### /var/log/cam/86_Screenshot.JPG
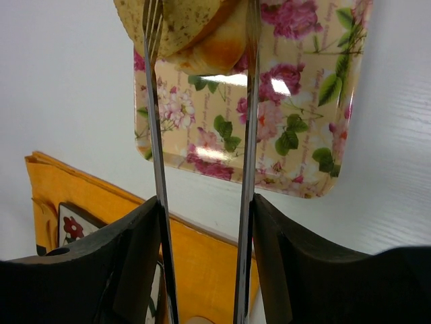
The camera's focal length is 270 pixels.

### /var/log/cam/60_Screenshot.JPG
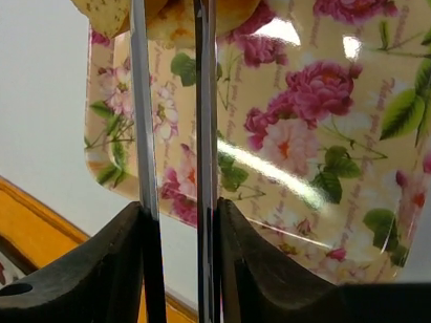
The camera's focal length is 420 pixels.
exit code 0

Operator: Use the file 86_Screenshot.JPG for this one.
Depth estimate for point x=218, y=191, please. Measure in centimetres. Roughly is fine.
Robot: 27
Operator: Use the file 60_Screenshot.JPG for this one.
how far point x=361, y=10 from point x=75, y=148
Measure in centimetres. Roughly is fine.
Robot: 23
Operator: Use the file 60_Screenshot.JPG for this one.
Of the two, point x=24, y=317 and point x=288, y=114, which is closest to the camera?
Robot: point x=24, y=317
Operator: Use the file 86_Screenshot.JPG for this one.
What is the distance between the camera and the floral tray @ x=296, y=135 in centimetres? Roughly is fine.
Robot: 22
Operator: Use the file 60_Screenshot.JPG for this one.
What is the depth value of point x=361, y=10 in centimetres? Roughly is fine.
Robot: 18
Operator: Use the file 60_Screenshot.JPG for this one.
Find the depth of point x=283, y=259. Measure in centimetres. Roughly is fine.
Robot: 9
